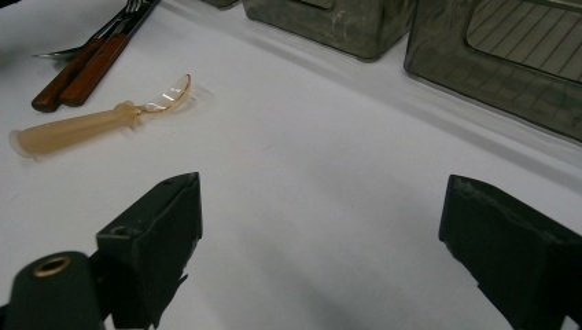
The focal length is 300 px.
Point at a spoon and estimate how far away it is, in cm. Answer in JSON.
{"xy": [96, 120], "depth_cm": 21.2}
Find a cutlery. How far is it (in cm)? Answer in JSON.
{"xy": [78, 73], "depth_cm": 26.3}
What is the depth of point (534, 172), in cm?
14.8
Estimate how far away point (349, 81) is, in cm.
21.1
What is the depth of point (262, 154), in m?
0.183
